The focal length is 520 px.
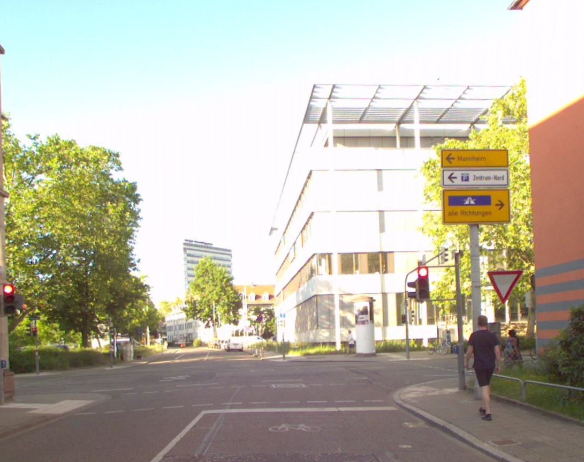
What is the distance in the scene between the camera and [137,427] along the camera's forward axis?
914 centimetres

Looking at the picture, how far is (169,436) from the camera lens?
26.4 ft

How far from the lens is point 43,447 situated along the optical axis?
7.85 meters

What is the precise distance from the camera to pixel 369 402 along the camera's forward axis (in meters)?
11.8

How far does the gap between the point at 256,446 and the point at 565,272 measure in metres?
12.4

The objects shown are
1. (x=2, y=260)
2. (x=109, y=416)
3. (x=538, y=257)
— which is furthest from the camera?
(x=538, y=257)

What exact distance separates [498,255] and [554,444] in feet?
99.3

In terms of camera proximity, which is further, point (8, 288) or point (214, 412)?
point (8, 288)

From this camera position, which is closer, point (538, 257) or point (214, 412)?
point (214, 412)

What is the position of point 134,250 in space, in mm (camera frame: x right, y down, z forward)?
(-12041, 1585, 40058)

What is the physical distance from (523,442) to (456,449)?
2.93 feet

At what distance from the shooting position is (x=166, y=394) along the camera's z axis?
15031 millimetres

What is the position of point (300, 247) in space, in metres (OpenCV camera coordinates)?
(0.90, 2.10, 58.16)

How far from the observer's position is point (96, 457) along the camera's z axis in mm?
6756

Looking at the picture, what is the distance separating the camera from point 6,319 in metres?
14.7

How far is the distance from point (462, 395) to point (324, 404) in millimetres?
3214

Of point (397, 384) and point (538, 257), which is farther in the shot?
point (538, 257)

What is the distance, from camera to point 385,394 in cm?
1326

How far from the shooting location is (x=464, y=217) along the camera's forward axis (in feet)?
37.6

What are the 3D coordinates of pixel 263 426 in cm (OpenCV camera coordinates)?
(-50, 340, 870)

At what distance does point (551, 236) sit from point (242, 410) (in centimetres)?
1150

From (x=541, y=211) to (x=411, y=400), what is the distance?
8.87m

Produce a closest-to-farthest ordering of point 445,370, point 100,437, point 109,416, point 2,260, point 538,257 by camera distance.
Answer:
point 100,437 < point 109,416 < point 2,260 < point 538,257 < point 445,370
